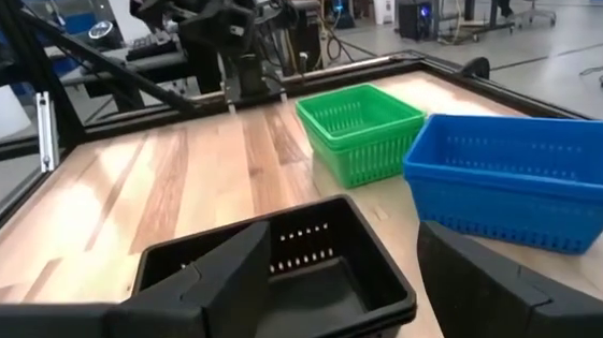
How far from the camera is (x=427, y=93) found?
25.42 inches

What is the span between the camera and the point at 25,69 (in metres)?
0.633

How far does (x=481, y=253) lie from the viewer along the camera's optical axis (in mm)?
80

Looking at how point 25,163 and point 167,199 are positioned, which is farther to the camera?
point 25,163

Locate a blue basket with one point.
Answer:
(518, 175)

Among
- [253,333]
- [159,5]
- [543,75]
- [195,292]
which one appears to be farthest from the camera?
[543,75]

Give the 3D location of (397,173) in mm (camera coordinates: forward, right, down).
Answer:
(416, 115, 5)

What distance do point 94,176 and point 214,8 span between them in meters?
0.316

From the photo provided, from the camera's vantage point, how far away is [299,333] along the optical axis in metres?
0.247

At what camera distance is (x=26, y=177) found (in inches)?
22.99

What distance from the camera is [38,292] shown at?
33.3 cm

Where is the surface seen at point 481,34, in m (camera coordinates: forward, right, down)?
(3.852, 2.013, -1.505)

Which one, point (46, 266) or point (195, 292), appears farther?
point (46, 266)

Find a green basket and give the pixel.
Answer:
(357, 127)

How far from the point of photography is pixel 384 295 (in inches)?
8.81

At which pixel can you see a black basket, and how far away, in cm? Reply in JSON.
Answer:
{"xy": [286, 272], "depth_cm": 29.3}

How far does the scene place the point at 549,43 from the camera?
3.223m

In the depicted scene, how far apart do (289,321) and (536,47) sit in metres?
3.868

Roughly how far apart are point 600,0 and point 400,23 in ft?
8.732

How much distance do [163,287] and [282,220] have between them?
0.694 feet
